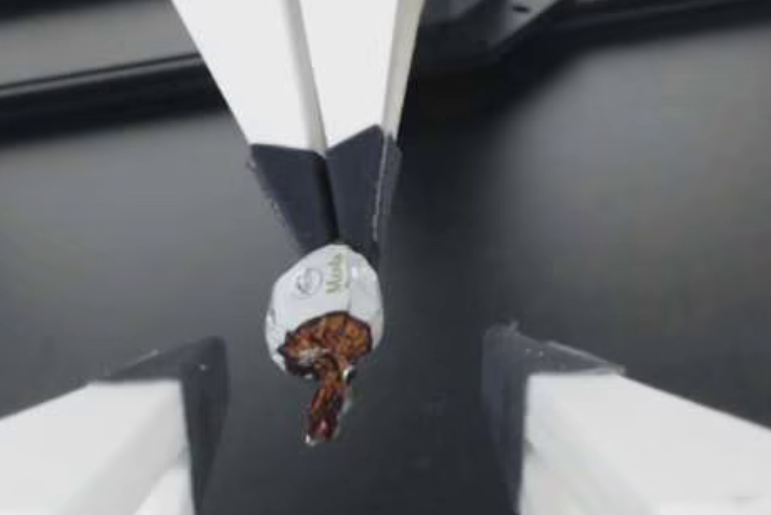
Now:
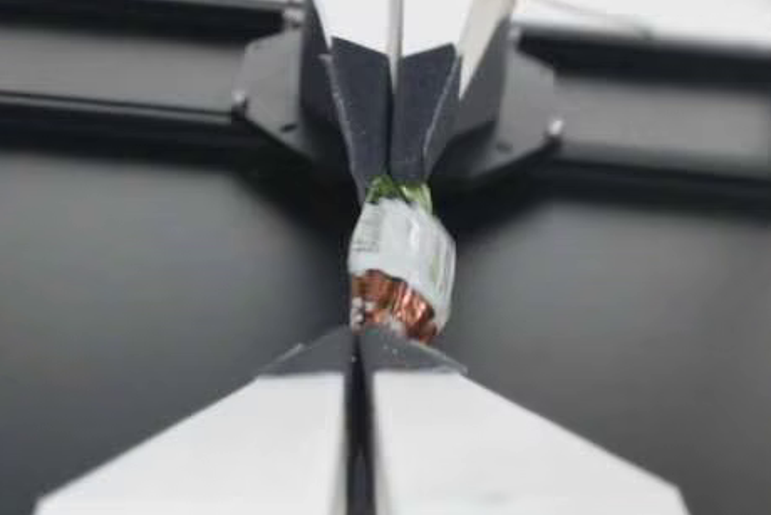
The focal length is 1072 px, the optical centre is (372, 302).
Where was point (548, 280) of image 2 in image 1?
[595, 133]
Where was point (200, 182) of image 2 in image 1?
[223, 122]
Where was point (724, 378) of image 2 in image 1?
out of view
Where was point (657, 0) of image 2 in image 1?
out of view
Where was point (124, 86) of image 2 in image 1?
[132, 47]
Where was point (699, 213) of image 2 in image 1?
[743, 25]
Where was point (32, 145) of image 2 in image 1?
[55, 128]
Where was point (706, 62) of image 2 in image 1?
out of view
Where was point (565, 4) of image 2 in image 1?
out of view
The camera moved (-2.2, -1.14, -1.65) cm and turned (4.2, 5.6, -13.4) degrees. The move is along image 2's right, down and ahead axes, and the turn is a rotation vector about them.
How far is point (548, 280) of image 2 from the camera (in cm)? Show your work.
Match in image 1: (595, 133)
Lens distortion: small
With the camera's turn undone = (595, 133) rotated by (-4.2, -5.6, 13.4) degrees = (510, 257)
Shift in x = 510 - 548 = -38 px
Pixels from centre = 510 - 372 = 138 px
Depth = (focal length * move right - pixels from centre * move ahead) / shift = (1072 * (-2.2) - 138 * (-1.65)) / (-38) = (-2358.4 - (-227.7)) / (-38) = -2130.7 / (-38) = 56.1 cm
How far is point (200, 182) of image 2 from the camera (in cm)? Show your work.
Match in image 1: (223, 122)
Lens distortion: small
With the camera's turn undone = (223, 122) rotated by (-4.2, -5.6, 13.4) degrees = (155, 157)
Shift in x = 155 - 200 = -45 px
Pixels from centre = 155 - 372 = -217 px
Depth = (focal length * move right - pixels from centre * move ahead) / shift = (1072 * (-2.2) - (-217) * (-1.65)) / (-45) = (-2358.4 - 358.05) / (-45) = -2716.45 / (-45) = 60.4 cm
